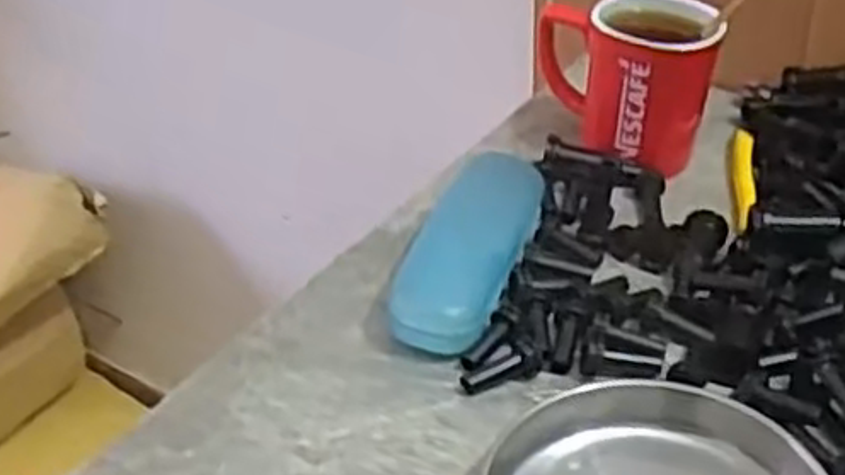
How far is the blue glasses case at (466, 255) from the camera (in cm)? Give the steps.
Edge pixels: (515, 155), (417, 350)
Real size ≈ 11.2 cm
Size in the image = √((515 − 417)² + (350 − 155)²) = 218 px
Focal length ≈ 1130 px
Distance = focal length × real size ÷ size in the image = 1130 × 11.2 ÷ 218 = 58.1 cm
